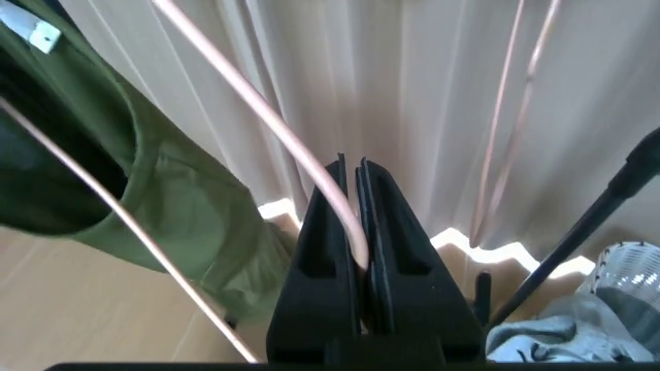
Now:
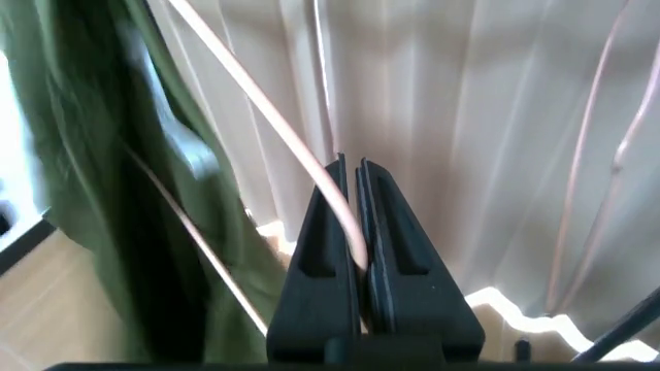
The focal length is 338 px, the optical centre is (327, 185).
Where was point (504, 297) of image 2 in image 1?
[465, 236]
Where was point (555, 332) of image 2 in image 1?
[512, 258]
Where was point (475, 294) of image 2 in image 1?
[438, 236]
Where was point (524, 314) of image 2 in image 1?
[484, 248]
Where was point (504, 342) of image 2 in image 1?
[466, 276]
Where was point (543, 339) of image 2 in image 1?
[502, 267]
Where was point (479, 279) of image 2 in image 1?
[439, 222]
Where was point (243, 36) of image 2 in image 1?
out of view
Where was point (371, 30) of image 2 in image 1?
out of view
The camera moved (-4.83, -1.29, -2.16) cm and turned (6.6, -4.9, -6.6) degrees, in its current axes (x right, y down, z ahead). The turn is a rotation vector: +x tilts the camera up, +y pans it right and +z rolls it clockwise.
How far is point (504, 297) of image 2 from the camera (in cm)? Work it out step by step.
Same point in image 1: (465, 236)
Lens distortion: small
Without the rotation = (465, 236) rotated by (-6.6, 4.9, 6.6) degrees = (495, 298)
Parallax in x = 495 - 504 = -9 px, too small to triangulate
Depth ~ 108.8 cm
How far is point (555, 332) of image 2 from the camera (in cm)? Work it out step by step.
Same point in image 1: (512, 258)
Lens distortion: small
Without the rotation = (512, 258) rotated by (-6.6, 4.9, 6.6) degrees = (546, 330)
Parallax in x = 546 - 555 = -9 px, too small to triangulate
Depth ~ 100.8 cm
